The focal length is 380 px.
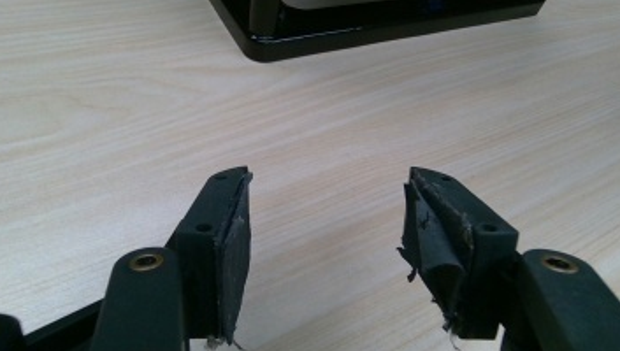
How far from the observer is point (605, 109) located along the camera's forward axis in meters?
0.263

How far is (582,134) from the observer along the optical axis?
9.51 inches

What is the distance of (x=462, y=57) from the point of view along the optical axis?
27.2 centimetres

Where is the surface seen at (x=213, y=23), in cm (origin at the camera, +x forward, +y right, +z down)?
(24.2, -6.2, -9.7)

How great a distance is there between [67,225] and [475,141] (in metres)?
0.206

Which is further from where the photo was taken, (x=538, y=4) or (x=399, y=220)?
(x=538, y=4)

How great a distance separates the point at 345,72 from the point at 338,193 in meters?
0.092

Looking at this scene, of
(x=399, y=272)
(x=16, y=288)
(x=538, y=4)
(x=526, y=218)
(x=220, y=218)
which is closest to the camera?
(x=220, y=218)

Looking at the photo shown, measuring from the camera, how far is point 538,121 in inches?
9.48

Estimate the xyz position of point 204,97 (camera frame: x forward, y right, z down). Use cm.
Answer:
(20.0, -5.6, -4.1)

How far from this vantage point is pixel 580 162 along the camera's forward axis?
22.4 centimetres

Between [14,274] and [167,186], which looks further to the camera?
[167,186]

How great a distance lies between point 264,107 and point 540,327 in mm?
167

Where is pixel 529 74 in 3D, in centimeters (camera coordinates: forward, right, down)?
(27.4, 15.4, -7.1)

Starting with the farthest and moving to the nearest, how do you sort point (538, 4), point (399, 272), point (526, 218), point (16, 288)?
point (538, 4), point (526, 218), point (399, 272), point (16, 288)

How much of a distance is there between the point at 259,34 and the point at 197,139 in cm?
7.7

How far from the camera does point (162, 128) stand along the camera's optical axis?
18.2 cm

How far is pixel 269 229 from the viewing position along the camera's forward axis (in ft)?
0.525

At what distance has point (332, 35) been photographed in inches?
9.42

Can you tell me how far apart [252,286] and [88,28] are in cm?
18.2

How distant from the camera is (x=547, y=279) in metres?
0.065

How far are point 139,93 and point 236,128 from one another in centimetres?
5.4
